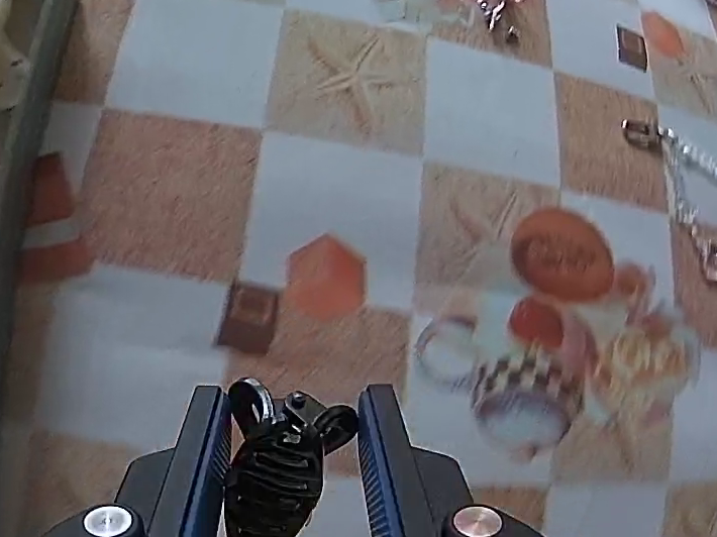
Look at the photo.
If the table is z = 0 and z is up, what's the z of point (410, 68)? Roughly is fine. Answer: 0.00m
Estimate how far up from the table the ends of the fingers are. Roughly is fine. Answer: 0.09m
